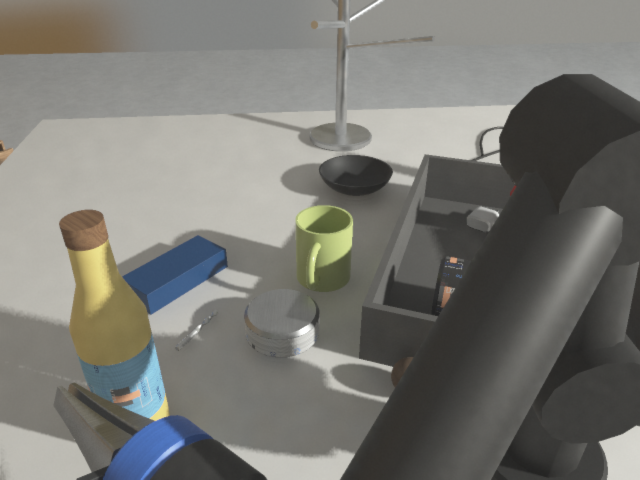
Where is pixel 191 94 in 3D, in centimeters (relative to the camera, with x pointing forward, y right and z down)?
(370.5, -88.8, -100.5)

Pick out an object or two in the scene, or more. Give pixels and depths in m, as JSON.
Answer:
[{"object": "mug", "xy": [323, 247], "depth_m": 0.649}, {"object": "bowl", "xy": [355, 174], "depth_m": 0.957}]

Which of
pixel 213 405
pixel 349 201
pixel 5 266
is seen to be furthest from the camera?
pixel 349 201

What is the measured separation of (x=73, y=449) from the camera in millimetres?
491

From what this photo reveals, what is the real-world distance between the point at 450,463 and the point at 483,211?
611 mm

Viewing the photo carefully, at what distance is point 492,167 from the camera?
0.833 meters

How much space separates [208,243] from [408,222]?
274mm

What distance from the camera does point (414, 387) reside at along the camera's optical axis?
272 mm

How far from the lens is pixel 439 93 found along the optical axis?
12.309 feet

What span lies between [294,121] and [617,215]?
3.192 ft

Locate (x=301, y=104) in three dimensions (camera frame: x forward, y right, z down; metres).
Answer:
(3.543, -0.122, -0.895)

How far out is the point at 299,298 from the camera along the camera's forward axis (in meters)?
0.620

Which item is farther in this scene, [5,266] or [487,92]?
[487,92]

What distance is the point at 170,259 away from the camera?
2.271 ft

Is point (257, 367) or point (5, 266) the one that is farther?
point (5, 266)

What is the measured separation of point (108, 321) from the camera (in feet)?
1.341

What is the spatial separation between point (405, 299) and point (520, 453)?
26.1 cm

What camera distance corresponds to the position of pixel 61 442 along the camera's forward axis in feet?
1.631
